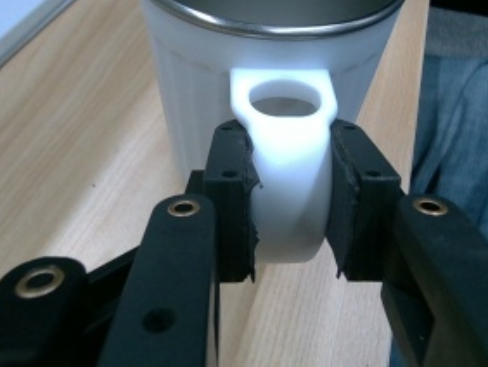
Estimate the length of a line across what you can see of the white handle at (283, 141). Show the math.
Physical span: about 5.3 cm
Edges: (283, 70), (283, 262)
Span in pixels = 262 - 70 = 192 px
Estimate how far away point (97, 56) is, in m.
0.245
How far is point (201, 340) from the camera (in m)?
0.048
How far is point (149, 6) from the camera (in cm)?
10.6
